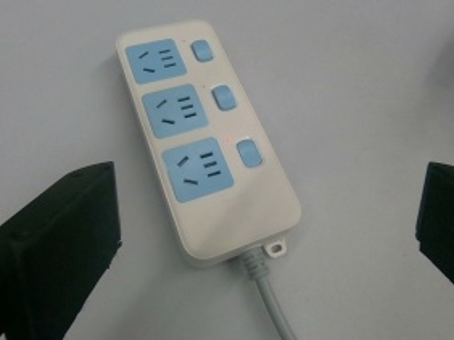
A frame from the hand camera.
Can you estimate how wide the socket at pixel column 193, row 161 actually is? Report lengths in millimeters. Around 34 mm
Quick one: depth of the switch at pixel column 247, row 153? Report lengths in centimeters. Around 21.3 cm
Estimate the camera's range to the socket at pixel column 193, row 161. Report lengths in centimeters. Around 20.6 cm
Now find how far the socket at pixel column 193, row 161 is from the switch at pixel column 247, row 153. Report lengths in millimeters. Around 33 mm
